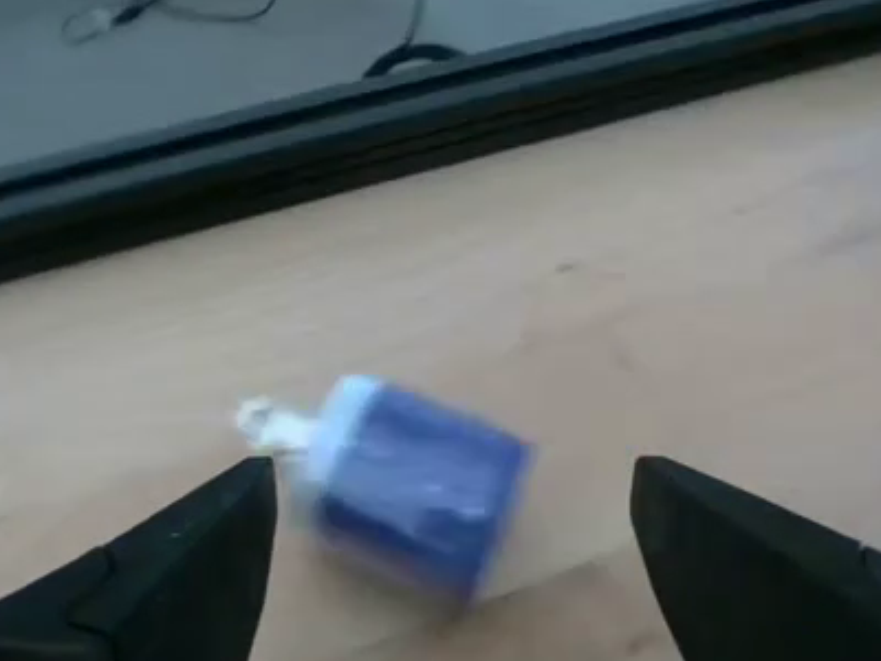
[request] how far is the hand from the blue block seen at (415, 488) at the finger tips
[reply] Roughly 6 mm.
